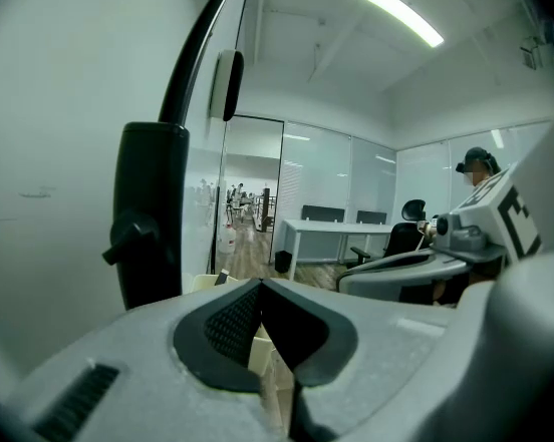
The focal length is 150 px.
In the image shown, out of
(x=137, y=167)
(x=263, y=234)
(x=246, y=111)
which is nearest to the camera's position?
(x=137, y=167)

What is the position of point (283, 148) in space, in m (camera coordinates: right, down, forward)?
(0.120, -1.151, 2.258)

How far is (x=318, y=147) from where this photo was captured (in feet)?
7.71

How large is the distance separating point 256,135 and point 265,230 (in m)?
1.94

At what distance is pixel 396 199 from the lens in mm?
2798

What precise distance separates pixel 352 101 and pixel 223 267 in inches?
148.25

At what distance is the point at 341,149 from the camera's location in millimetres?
2425

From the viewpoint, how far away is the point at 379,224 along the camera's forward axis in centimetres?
281.8

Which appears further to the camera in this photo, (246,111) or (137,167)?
(246,111)

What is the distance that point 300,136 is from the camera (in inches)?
89.37

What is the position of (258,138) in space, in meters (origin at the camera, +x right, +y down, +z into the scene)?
(-0.304, -1.428, 2.382)

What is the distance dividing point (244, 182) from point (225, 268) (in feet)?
5.17

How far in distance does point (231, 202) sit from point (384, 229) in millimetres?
2885

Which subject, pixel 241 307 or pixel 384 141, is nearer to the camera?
pixel 241 307

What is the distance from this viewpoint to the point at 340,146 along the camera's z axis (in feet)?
7.92

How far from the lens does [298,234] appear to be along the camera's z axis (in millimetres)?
1914

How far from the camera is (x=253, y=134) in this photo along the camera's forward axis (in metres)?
2.34

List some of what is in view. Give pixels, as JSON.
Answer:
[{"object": "stand post", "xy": [151, 213]}]
